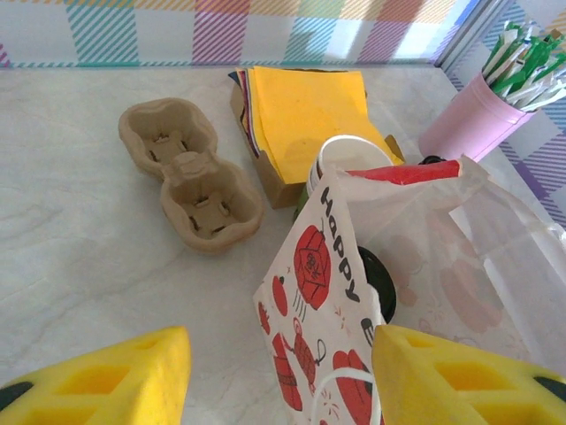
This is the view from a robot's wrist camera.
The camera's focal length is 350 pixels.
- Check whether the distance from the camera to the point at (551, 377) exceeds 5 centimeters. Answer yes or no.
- Yes
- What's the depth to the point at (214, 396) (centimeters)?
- About 34.9 centimeters
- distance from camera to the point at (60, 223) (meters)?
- About 0.393 meters
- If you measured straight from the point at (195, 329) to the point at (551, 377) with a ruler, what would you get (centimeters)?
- About 35.6 centimeters
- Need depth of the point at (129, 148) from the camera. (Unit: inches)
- About 15.7 inches
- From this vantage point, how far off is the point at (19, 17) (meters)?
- About 0.454 meters
